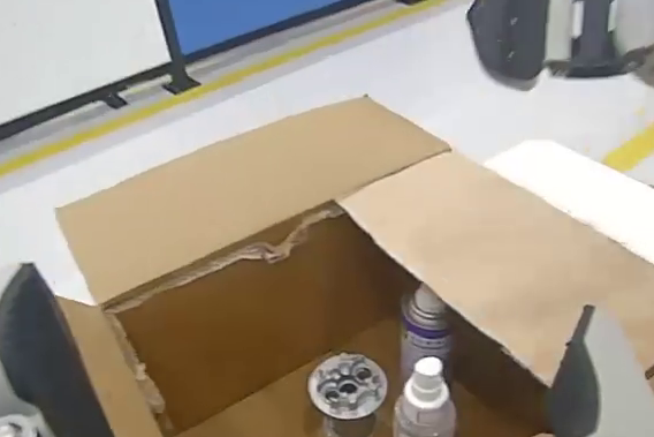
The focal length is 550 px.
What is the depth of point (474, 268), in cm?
34.1
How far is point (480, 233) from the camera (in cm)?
36.4
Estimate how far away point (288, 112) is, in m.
2.12
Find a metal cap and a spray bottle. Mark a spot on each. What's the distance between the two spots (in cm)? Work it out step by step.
Metal cap: pixel (345, 393), depth ≈ 41.7 cm
Spray bottle: pixel (425, 430), depth ≈ 33.8 cm
Difference across the image ≈ 4.3 cm
Depth difference = 41.7 − 33.8 = 7.9 cm
Distance = √(difference across the image² + depth difference²) = √(4.3² + 7.9²) = 9.0 cm
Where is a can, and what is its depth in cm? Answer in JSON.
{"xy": [425, 321], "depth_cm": 39.2}
